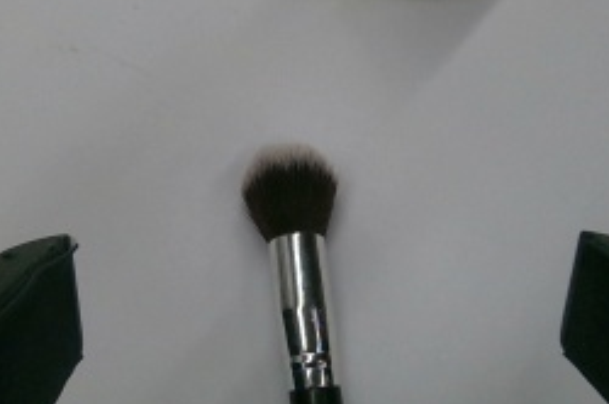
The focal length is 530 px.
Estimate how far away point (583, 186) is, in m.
0.196
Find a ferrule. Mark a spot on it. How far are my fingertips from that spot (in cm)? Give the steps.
Where the fingertips would meet: at (308, 259), depth ~ 11.4 cm
Ferrule: at (295, 254), depth ~ 17.7 cm
Forward = object depth - fingertip depth = 17.7 - 11.4 = 6.3 cm
Right of the fingertips ~ 0.1 cm
Down from the fingertips ~ 0.3 cm
Straight-line distance = sqrt(forward**2 + right**2 + down**2) = sqrt(6.3**2 + 0.1**2 + 0.3**2) = 6.3 cm
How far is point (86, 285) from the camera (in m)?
0.202
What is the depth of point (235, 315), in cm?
19.2
